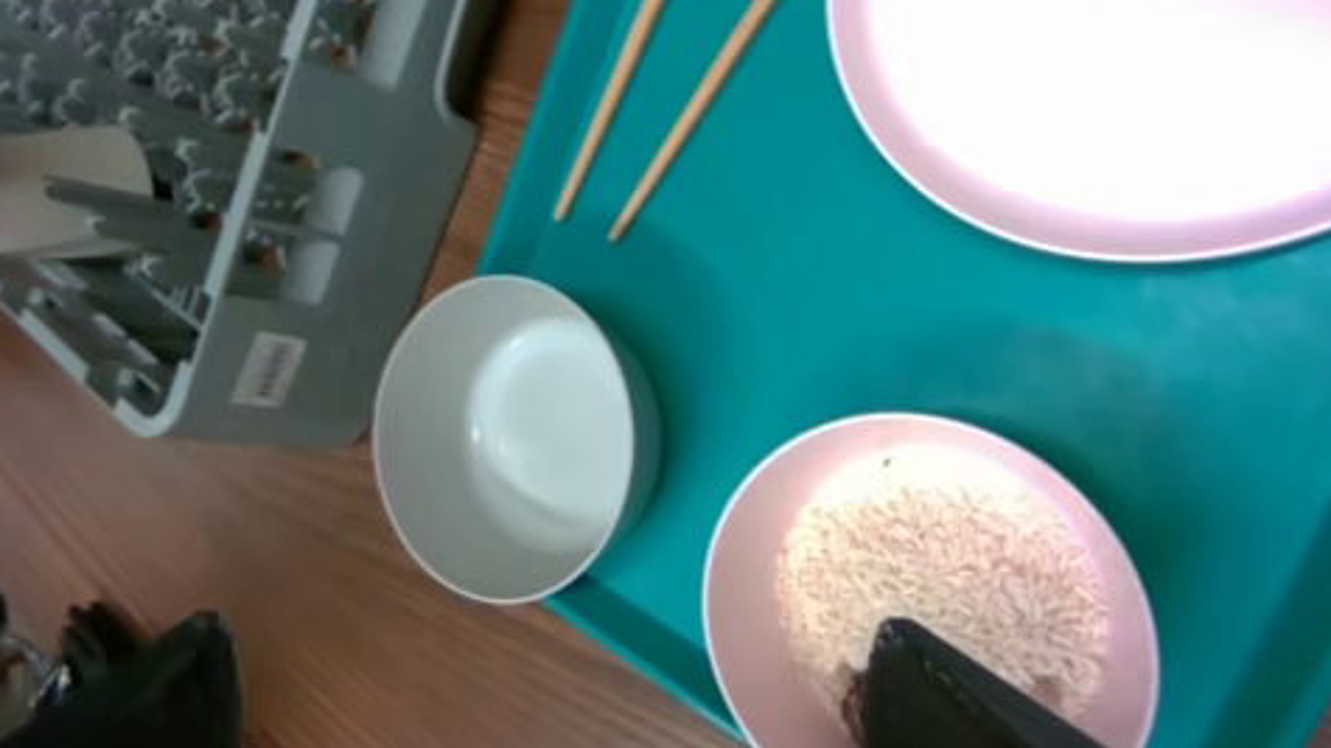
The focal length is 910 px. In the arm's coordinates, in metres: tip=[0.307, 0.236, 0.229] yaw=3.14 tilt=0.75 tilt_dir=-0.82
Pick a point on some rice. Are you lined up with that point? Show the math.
Rice: at (926, 542)
Spot straight below the gripper: (938, 499)
Offset right in the picture ≈ -0.003 m
Offset up in the picture ≈ -0.013 m
Picture right, in the arm's axes = (cos(yaw), sin(yaw)) = (cos(3.14), sin(3.14)) = (-1.000, 0.002)
Picture up, in the arm's axes = (-sin(yaw), cos(yaw)) = (-0.002, -1.000)
Move = offset right · picture right + offset up · picture up = -0.003 · (-1.000, 0.002) + (-0.013) · (-0.002, -1.000) = (0.003, 0.013) m
Goal = tip + move = (0.307, 0.236) + (0.003, 0.013) = (0.310, 0.249) m
Length of the move = √(0.003² + 0.013²) = 0.013 m
Lined up (within 0.02 m)? 0.013 < 0.02, so yes
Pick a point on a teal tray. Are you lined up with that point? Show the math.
Teal tray: at (1223, 388)
Spot straight below the gripper: (938, 499)
Offset right in the picture ≈ 0.076 m
Offset up in the picture ≈ 0.035 m
Picture right, in the arm's axes = (cos(yaw), sin(yaw)) = (cos(3.14), sin(3.14)) = (-1.000, 0.002)
Picture up, in the arm's axes = (-sin(yaw), cos(yaw)) = (-0.002, -1.000)
Move = offset right · picture right + offset up · picture up = 0.076 · (-1.000, 0.002) + 0.035 · (-0.002, -1.000) = (-0.076, -0.035) m
Goal = tip + move = (0.307, 0.236) + (-0.076, -0.035) = (0.231, 0.201) m
Length of the move = √((-0.076)² + (-0.035)²) = 0.084 m
Lined up (within 0.02 m)? 0.084 ≥ 0.02, so no
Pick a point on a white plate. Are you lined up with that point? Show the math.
White plate: at (1144, 9)
Spot straight below the gripper: (938, 499)
Offset right in the picture ≈ 0.062 m
Offset up in the picture ≈ 0.146 m
Picture right, in the arm's axes = (cos(yaw), sin(yaw)) = (cos(3.14), sin(3.14)) = (-1.000, 0.002)
Picture up, in the arm's axes = (-sin(yaw), cos(yaw)) = (-0.002, -1.000)
Move = offset right · picture right + offset up · picture up = 0.062 · (-1.000, 0.002) + 0.146 · (-0.002, -1.000) = (-0.062, -0.146) m
Goal = tip + move = (0.307, 0.236) + (-0.062, -0.146) = (0.245, 0.090) m
Length of the move = √((-0.062)² + (-0.146)²) = 0.159 m
Lined up (within 0.02 m)? 0.159 ≥ 0.02, so no
